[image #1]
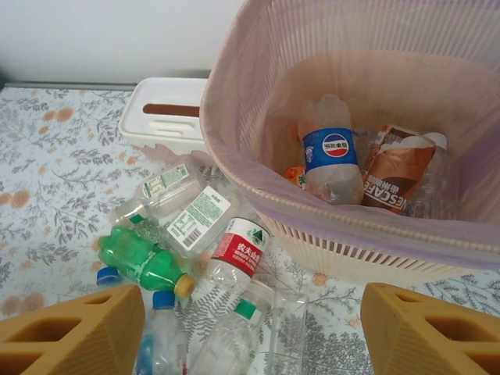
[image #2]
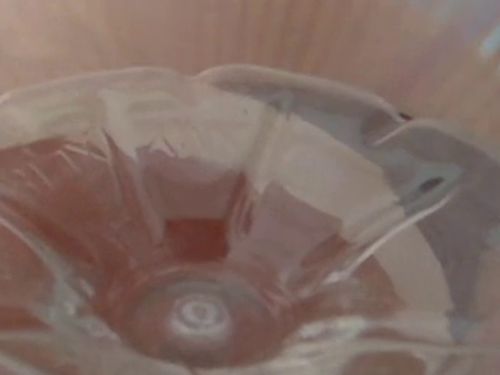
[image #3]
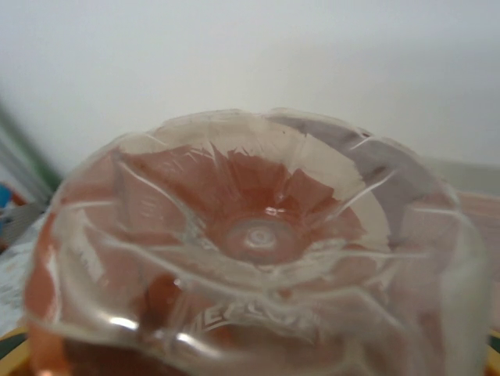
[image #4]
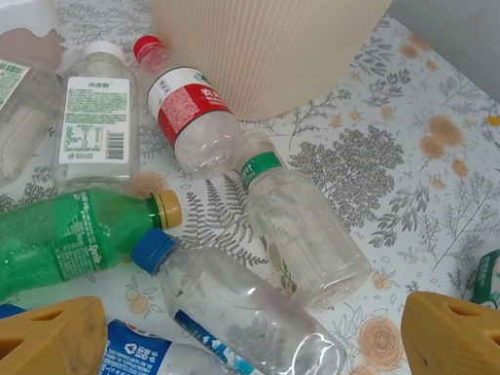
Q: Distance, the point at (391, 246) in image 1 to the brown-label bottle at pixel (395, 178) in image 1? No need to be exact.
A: Around 148 millimeters.
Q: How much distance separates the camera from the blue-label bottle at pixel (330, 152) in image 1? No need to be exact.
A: The camera is 310 millimeters from the blue-label bottle at pixel (330, 152) in image 1.
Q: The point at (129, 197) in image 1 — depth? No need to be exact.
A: Maybe 550 millimeters.
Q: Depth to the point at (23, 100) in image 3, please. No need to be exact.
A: 656 millimeters.
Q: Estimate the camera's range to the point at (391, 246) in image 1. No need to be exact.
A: Roughly 168 millimeters.
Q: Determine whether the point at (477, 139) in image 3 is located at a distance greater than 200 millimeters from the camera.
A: yes
